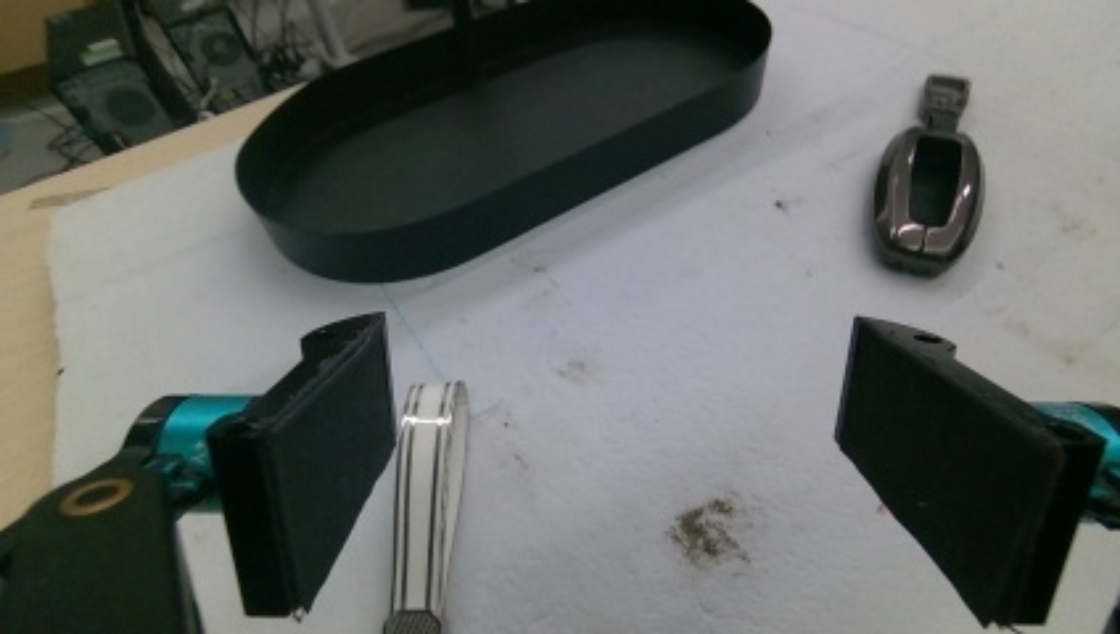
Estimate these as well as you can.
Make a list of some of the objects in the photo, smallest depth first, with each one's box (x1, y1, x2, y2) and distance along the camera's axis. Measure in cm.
1. white striped strap: [386, 383, 468, 634], 18.4 cm
2. metallic key fob case: [872, 77, 983, 275], 22.9 cm
3. black oval tray: [235, 0, 771, 283], 31.2 cm
4. black speaker: [48, 0, 193, 153], 112.8 cm
5. black speaker: [148, 0, 267, 111], 133.4 cm

